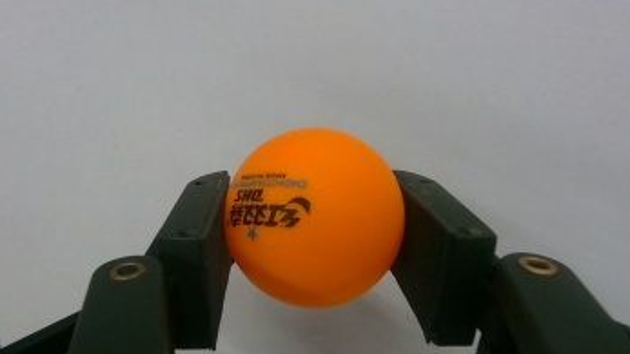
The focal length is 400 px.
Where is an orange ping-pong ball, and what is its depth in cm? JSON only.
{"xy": [315, 207], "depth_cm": 7.6}
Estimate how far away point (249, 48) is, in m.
0.197
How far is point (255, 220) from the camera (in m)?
0.079
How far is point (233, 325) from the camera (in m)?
0.133
